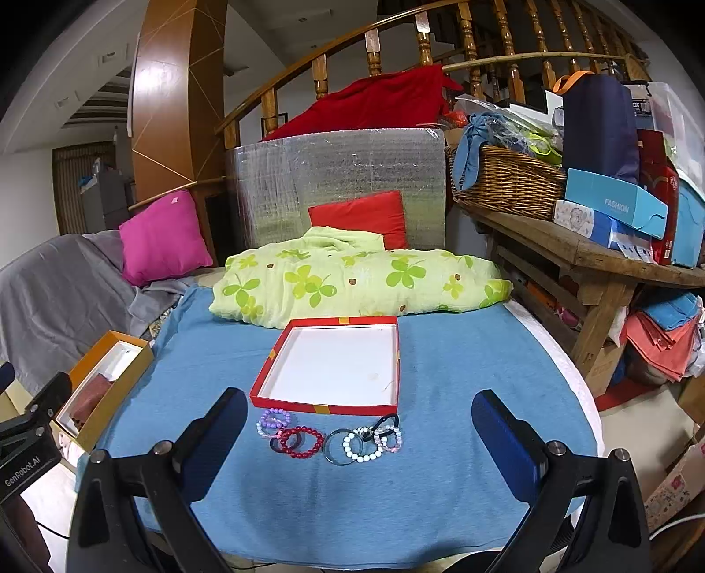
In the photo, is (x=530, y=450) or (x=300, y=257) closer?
(x=530, y=450)

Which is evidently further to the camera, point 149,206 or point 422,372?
point 149,206

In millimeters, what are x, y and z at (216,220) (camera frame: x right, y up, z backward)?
(-661, 423, -1091)

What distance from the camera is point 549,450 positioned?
0.201ft

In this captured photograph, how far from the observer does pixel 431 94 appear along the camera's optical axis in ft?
2.891

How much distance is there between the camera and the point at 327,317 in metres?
0.686

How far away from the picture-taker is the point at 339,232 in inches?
40.86

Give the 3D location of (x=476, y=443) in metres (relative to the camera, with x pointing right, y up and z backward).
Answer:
(0.184, -0.206, -0.355)

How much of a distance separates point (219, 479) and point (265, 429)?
0.403 feet

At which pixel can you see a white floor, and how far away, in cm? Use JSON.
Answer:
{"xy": [337, 368], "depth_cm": 53.3}

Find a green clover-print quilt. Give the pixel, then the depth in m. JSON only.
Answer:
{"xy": [353, 276], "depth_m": 0.701}

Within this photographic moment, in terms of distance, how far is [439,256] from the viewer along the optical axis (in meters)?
0.714

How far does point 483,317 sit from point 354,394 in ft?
1.358

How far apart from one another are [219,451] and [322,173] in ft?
3.977

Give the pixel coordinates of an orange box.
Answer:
[104, 388]

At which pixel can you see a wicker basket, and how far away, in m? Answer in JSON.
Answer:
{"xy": [507, 183], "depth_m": 0.687}

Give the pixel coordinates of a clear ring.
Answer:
(337, 446)

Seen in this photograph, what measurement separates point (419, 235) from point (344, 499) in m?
1.114

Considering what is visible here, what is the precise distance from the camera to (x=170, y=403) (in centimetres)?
45.6

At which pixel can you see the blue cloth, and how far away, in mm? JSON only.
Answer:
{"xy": [441, 353], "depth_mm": 560}

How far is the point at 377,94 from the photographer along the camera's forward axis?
0.901m

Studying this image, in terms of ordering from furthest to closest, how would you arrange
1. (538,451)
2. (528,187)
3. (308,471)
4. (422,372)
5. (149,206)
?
(149,206) → (528,187) → (422,372) → (308,471) → (538,451)

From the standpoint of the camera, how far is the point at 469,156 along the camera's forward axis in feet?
2.283
